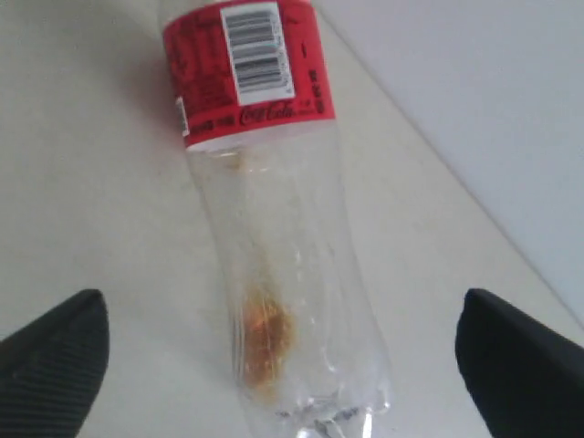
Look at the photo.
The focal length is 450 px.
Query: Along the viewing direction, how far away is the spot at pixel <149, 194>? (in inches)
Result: ~7.3 inches
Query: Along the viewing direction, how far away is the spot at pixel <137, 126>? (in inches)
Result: ~7.3 inches
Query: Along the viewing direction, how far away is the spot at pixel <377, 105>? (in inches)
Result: ~10.9 inches
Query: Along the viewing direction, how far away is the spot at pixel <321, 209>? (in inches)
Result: ~9.5 inches
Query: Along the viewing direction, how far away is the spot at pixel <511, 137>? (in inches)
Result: ~10.3 inches
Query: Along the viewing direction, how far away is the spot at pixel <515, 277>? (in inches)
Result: ~13.8 inches
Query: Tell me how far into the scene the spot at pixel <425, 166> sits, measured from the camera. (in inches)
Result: ~11.8 inches
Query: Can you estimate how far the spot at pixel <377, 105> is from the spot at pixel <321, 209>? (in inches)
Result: ~3.2 inches
